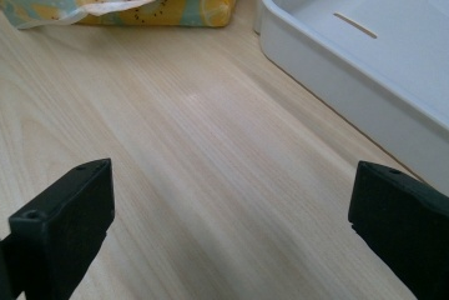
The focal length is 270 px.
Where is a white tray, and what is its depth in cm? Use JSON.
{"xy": [378, 58], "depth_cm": 17.3}
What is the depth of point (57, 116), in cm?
16.2
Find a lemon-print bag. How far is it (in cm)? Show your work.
Location: (29, 14)
Opposite edges: (5, 14), (230, 14)
Span in pixels = 230 - 5 = 225 px
Real span ≈ 14.8 cm
Distance from the camera = focal length * real span / span in pixels = 270 * 14.8 / 225 = 17.8 cm
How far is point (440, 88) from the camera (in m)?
0.161
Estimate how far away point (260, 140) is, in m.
0.150
